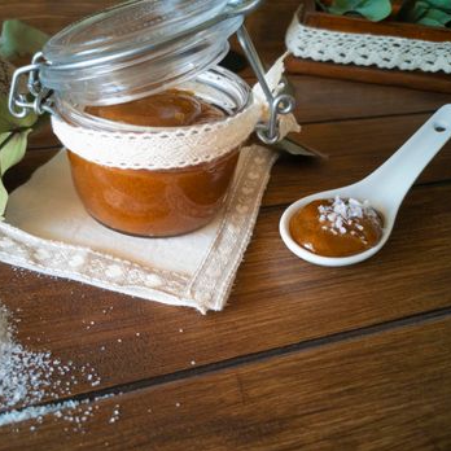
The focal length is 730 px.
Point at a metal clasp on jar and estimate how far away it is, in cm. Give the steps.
Location: (33, 87)
Edge pixels: (25, 115), (36, 52)
Size in pixels = sqrt((36 - 25)**2 + (115 - 52)**2) = 64 px
Physical size ~ 2.9 cm
Depth = focal length * physical size / size in pixels = 730 * 2.9 / 64 = 33.1 cm
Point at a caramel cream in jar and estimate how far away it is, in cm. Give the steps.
Location: (156, 185)
Edge pixels: (99, 220), (224, 114)
Size in pixels = sqrt((224 - 99)**2 + (220 - 114)**2) = 164 px
Physical size ~ 7.6 cm
Depth = focal length * physical size / size in pixels = 730 * 7.6 / 164 = 33.8 cm
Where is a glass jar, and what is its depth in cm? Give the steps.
Location: (160, 187)
Edge pixels: (90, 213), (250, 101)
Size in pixels = sqrt((250 - 90)**2 + (213 - 101)**2) = 195 px
Physical size ~ 9.0 cm
Depth = focal length * physical size / size in pixels = 730 * 9.0 / 195 = 33.7 cm
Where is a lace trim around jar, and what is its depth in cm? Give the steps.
Location: (174, 139)
Edge pixels: (73, 152), (290, 115)
Size in pixels = sqrt((290 - 73)**2 + (152 - 115)**2) = 220 px
Physical size ~ 9.6 cm
Depth = focal length * physical size / size in pixels = 730 * 9.6 / 220 = 31.9 cm
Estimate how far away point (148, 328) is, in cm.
30.6
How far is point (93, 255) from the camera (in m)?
0.333
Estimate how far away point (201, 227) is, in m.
0.355
